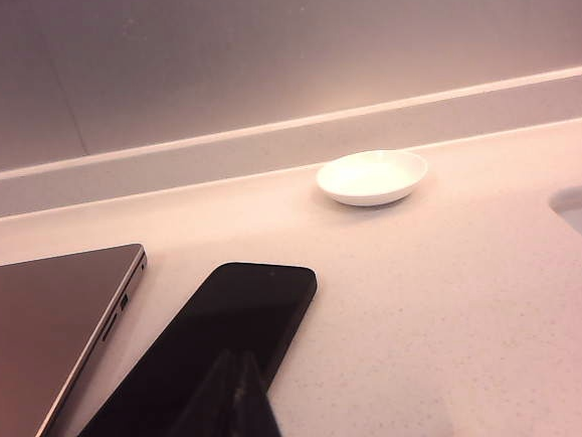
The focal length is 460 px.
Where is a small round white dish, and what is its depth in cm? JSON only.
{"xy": [374, 177], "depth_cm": 44.0}
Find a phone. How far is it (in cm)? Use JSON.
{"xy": [249, 306], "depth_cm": 29.0}
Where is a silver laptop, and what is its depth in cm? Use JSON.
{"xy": [32, 320], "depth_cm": 30.4}
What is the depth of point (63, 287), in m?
0.336
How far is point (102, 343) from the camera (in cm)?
28.6
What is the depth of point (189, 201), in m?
0.493
